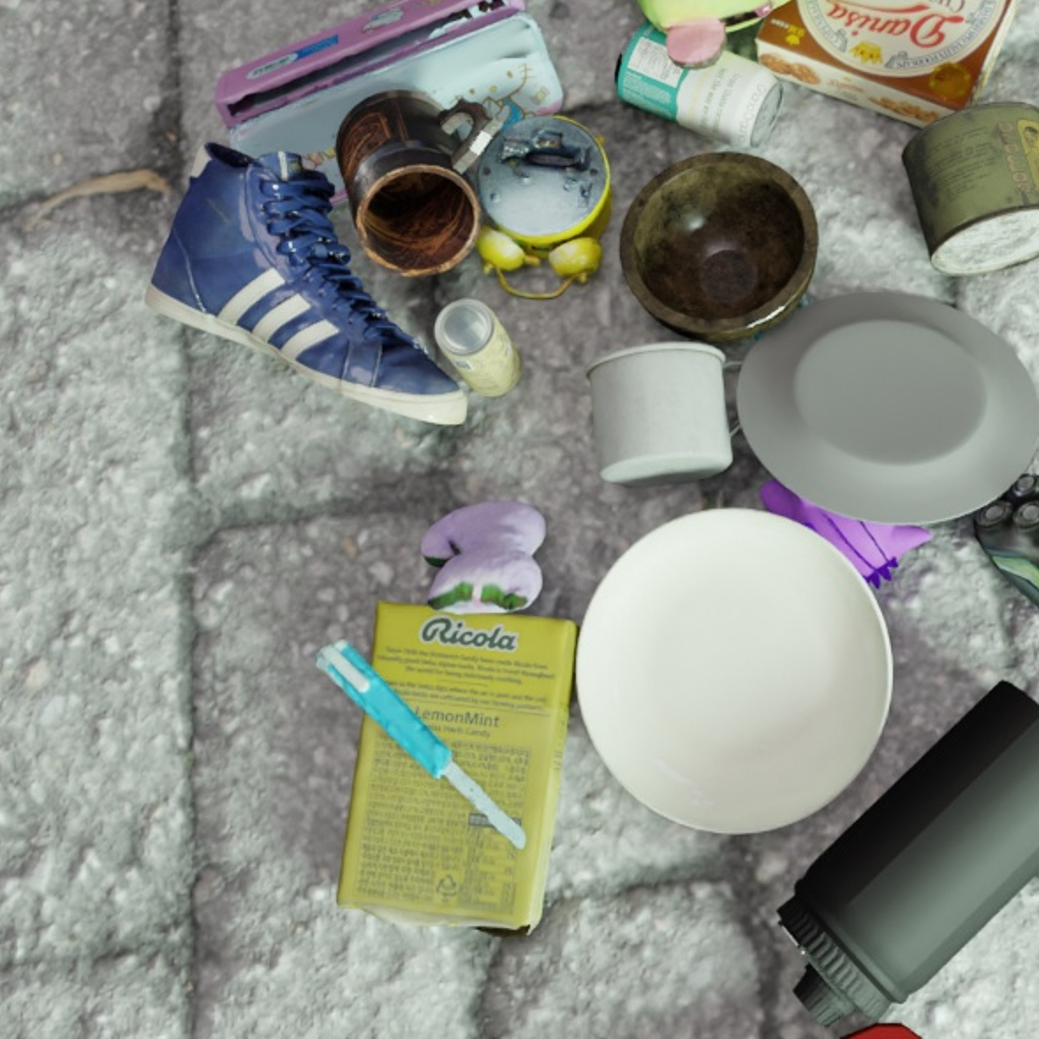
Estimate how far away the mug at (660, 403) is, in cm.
96.9
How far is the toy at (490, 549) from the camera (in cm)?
95.4
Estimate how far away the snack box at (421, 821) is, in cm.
93.6
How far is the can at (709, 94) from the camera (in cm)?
103.6
